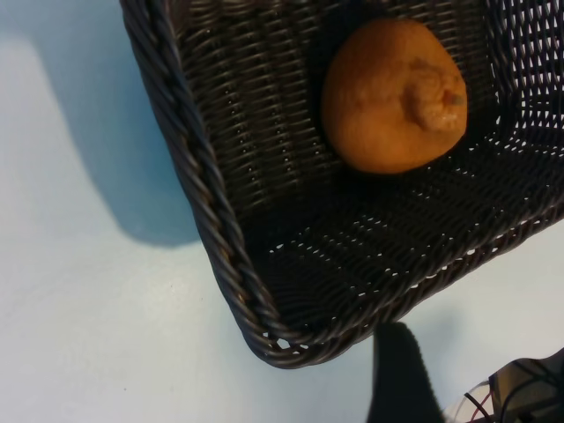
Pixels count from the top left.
Compared to 1.6 inches, is the orange at (392, 97) wider? Answer yes or no.
yes
the depth at the orange at (392, 97)?
about 9.0 inches
